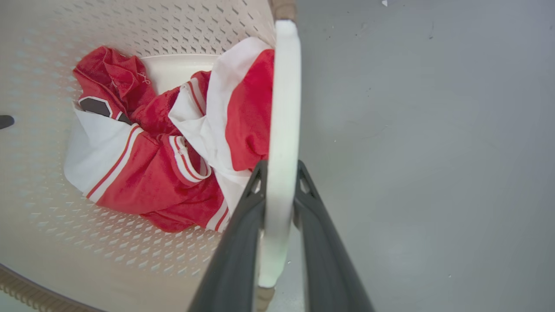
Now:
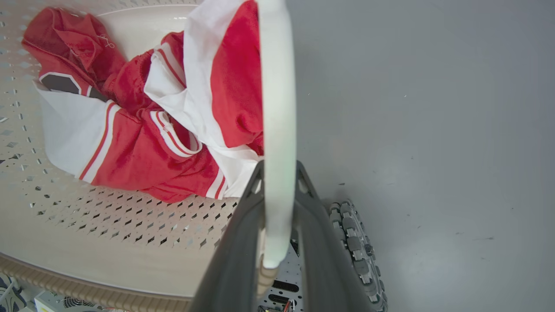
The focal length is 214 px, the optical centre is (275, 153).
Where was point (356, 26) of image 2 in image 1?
[376, 172]
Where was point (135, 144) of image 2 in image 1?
moved
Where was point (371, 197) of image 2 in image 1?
out of view
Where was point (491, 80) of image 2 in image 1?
out of view
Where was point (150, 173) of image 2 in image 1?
moved
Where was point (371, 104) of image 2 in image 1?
[406, 289]
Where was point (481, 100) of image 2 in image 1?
out of view
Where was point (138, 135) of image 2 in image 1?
moved
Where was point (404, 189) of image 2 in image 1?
out of view
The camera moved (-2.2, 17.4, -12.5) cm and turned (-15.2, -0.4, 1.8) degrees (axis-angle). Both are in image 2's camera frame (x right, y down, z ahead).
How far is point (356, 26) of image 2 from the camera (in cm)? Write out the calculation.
Match in image 1: (376, 172)
Lens distortion: small
Corrected for the turn = (376, 172) rotated by (15.2, 0.4, -1.8) degrees = (379, 111)
Shift in y = 111 − 26 = 85 px
Pixels from centre = 111 − 153 = -42 px
Depth = (focal length × move down − pixels from centre × move ahead) ÷ shift = (214 × 17.4 − (-42) × (-12.5)) ÷ 85 = (3723.6 − 525) ÷ 85 = 3198.6 ÷ 85 = 37.6 cm
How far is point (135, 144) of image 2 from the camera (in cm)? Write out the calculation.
Match in image 1: it moved, so can't triangulate
Depth by eye ≈ 19.9 cm
